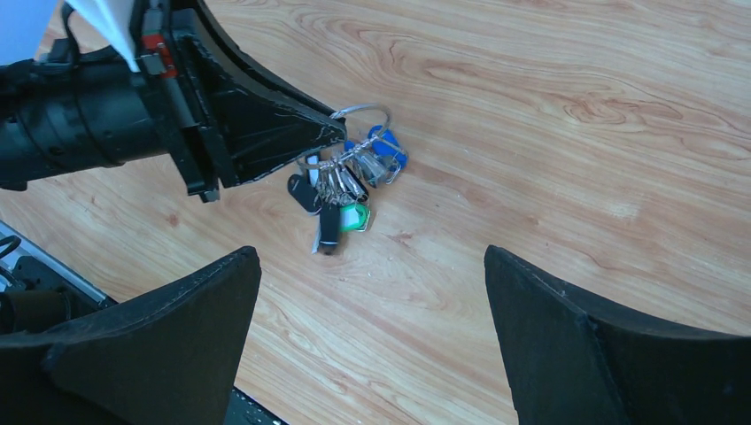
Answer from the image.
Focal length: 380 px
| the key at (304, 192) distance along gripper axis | 16 centimeters. |
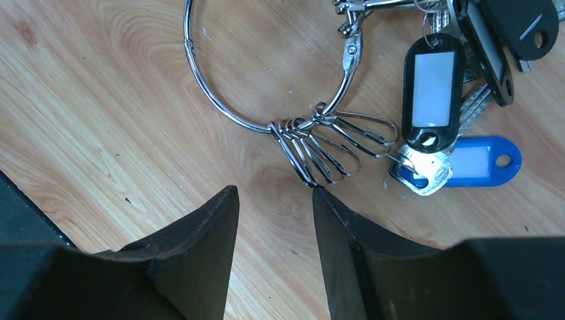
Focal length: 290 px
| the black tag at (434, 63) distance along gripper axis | 2 centimeters. |
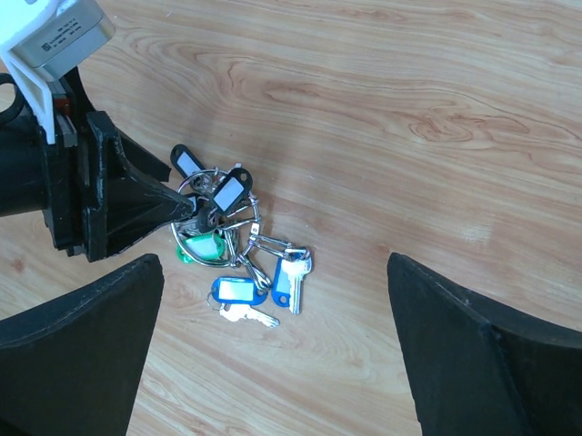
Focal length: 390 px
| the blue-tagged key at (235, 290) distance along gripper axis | 8 centimeters. |
